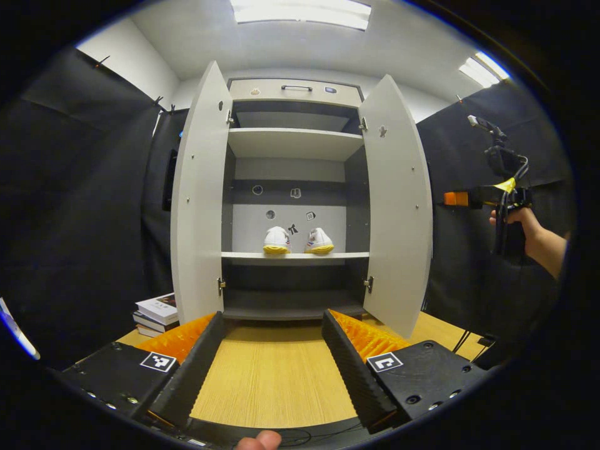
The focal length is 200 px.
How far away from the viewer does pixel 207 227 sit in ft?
1.47

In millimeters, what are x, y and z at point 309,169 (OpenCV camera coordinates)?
(46, -276, 840)

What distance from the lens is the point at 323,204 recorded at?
2.794 feet

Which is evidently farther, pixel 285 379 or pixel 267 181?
pixel 267 181

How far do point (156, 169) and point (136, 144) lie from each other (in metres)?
0.21

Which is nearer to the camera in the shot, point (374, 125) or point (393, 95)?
point (393, 95)

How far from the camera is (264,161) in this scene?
0.81m

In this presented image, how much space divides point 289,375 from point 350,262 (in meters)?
0.54

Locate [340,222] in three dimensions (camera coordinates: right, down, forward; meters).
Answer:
(0.178, -0.011, 0.865)

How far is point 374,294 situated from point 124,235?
3.542ft

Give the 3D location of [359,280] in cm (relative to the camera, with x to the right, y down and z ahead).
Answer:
(22.4, 23.1, 68.8)

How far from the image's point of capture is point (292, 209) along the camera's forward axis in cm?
83.2

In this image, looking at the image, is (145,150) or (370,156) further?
(145,150)

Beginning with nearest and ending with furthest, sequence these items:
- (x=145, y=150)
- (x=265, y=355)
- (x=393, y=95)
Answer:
(x=393, y=95), (x=265, y=355), (x=145, y=150)

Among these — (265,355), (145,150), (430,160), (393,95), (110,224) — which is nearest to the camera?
(393,95)

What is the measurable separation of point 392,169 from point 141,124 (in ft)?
3.90

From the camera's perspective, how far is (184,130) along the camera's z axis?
0.29 metres

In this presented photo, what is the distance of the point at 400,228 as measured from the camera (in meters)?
0.44

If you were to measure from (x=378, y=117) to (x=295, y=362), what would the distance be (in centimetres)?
84.2

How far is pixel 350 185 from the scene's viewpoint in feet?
2.56

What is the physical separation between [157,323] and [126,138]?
960 millimetres

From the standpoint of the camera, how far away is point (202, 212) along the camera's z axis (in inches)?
16.04

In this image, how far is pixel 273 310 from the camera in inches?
24.61
